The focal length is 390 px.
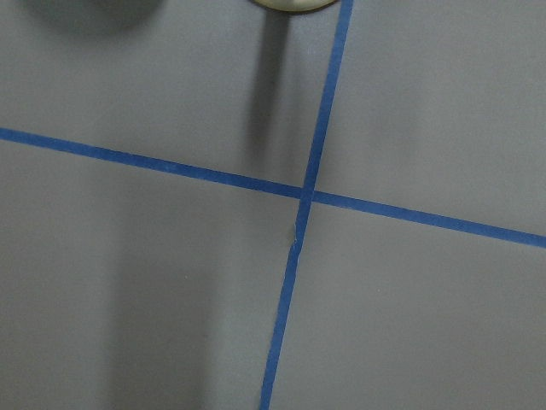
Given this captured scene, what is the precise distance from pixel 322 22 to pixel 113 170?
0.714 feet

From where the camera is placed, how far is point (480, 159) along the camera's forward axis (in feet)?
1.11

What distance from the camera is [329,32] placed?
33.3cm

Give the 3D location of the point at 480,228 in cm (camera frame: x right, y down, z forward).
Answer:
(17.9, 2.1, 34.1)

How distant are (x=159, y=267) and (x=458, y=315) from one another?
264 mm

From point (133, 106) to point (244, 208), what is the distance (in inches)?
5.03

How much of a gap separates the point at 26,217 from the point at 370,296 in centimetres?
30.4

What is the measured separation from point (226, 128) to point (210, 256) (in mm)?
111

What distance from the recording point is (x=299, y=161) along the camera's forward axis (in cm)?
33.8

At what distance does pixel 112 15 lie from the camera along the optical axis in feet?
1.09

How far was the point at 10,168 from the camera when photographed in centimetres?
33.6

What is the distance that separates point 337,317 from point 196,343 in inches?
4.91

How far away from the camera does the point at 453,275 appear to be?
1.126ft

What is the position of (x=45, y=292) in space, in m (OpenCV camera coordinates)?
(-0.197, 0.077, 0.340)

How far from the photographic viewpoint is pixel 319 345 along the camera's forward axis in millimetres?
345

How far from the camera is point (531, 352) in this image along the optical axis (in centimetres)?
34.7

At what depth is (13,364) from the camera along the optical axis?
1.123 feet

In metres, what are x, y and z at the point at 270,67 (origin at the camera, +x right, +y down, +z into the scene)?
(-0.003, -0.116, 0.334)
